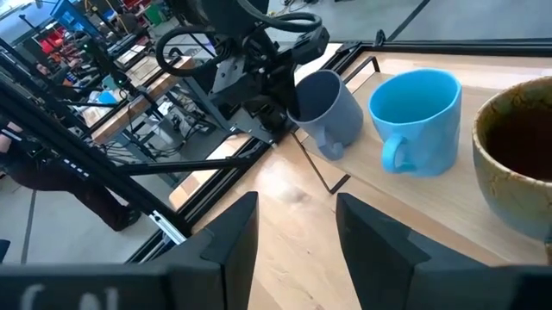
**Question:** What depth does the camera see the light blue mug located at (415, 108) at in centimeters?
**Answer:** 33.4 cm

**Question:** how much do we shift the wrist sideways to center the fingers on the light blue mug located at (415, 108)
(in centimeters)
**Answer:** Right: 15.6 cm

